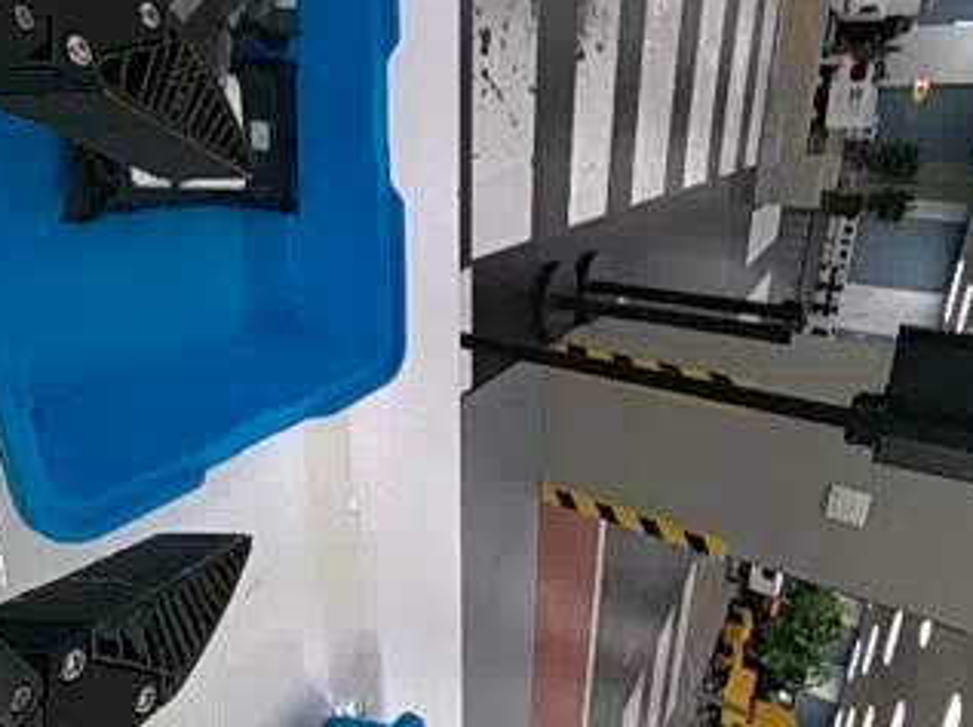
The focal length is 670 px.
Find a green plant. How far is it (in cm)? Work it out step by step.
Location: (805, 627)
Edges: (768, 641), (830, 641)
Size in the image = 830 - 768 = 62 px
True size ≈ 89.7 cm
Depth = focal length * true size / size in the image = 670 * 89.7 / 62 = 969.3 cm
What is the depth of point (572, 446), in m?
2.759
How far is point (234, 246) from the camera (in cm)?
39.6
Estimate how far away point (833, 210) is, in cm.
1101.7
